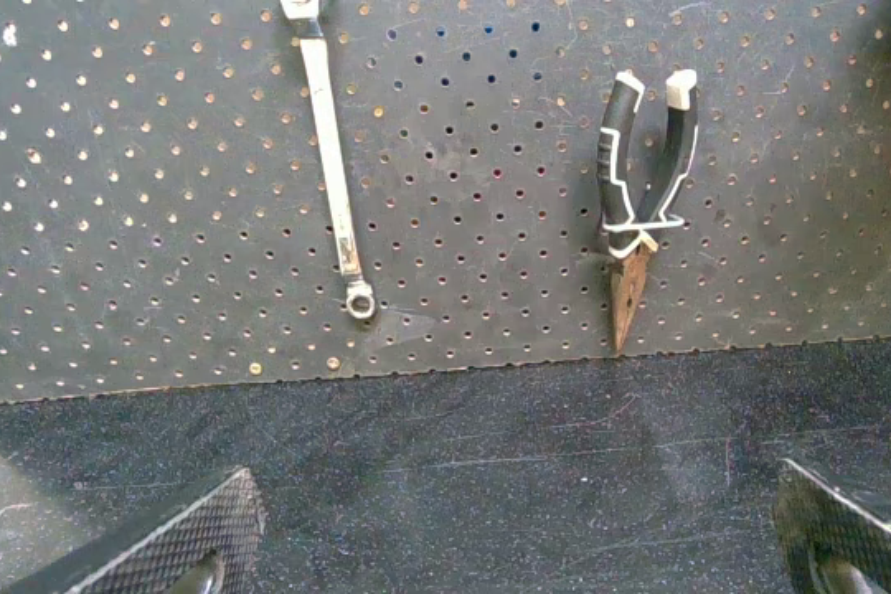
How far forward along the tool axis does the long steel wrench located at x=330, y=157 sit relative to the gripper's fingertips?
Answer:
235 mm
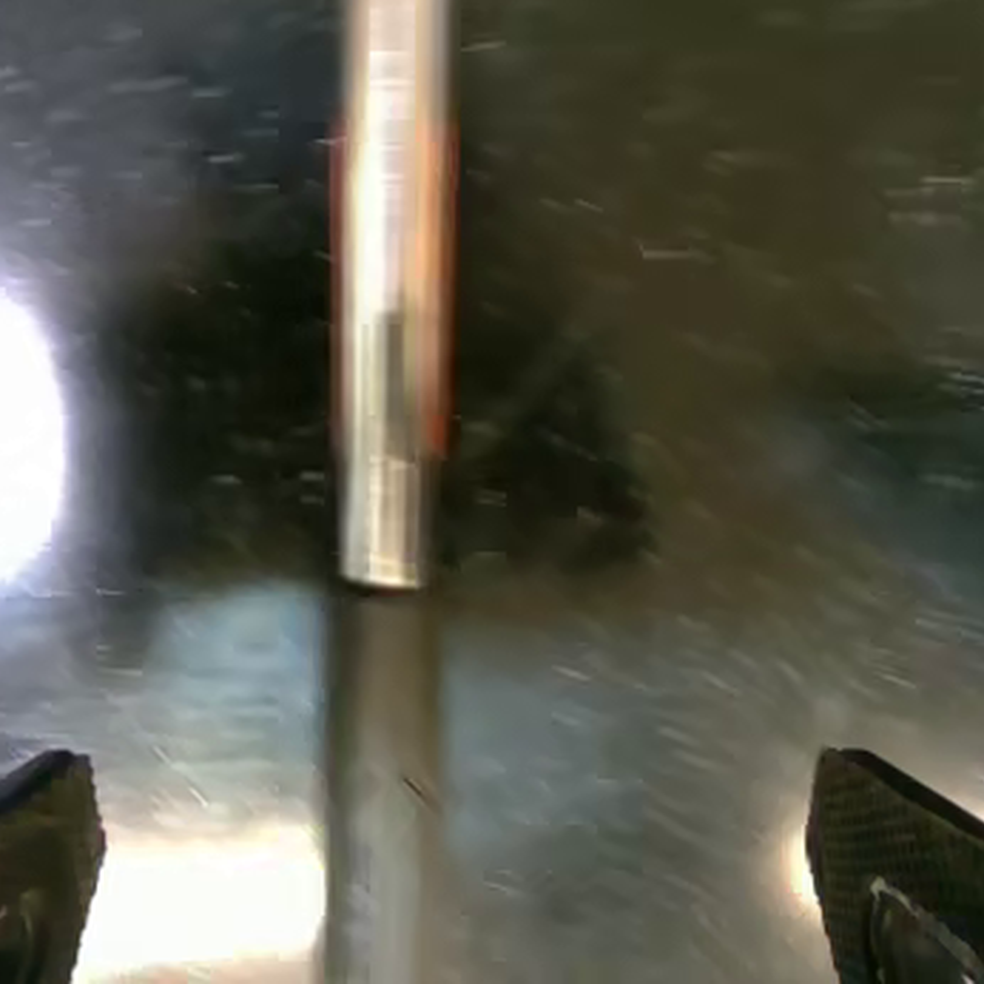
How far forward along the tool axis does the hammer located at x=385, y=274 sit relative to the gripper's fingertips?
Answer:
23 mm
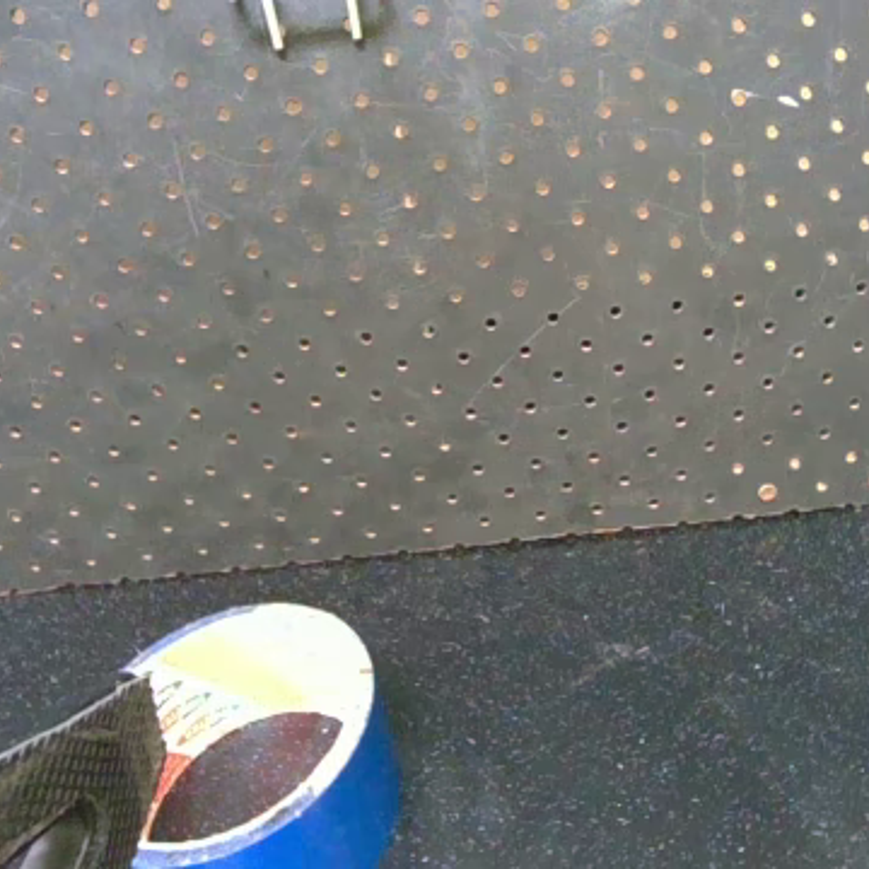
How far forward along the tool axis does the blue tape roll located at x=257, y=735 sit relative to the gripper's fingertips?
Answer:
120 mm
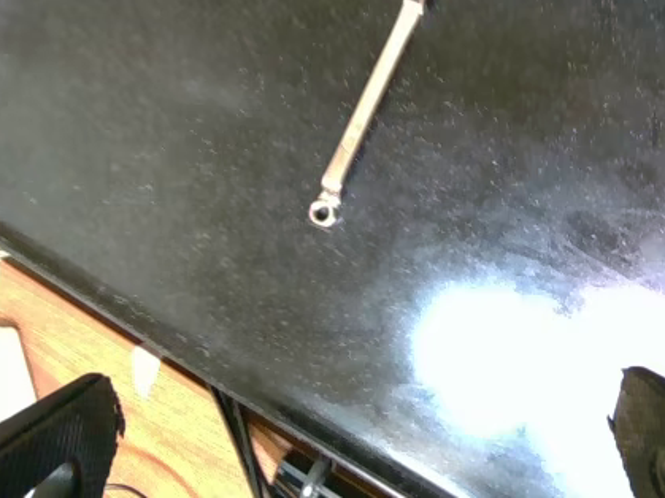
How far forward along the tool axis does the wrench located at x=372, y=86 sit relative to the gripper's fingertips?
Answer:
289 mm
